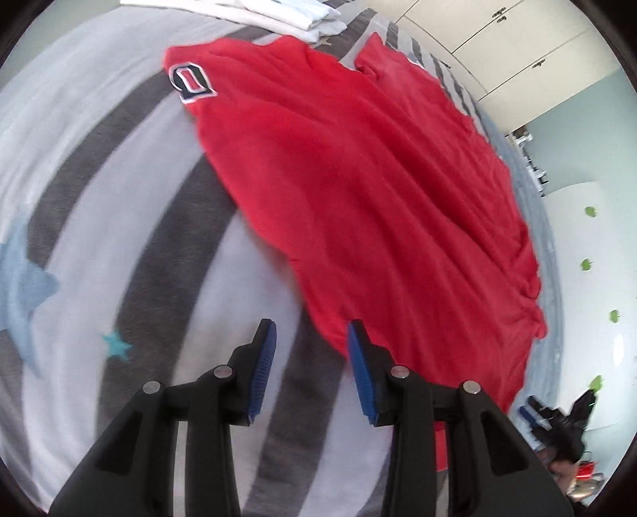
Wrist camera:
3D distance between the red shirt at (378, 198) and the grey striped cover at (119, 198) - 182 mm
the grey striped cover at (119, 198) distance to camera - 110 mm
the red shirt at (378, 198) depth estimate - 179 mm
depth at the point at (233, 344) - 125 mm
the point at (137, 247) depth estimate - 112 mm
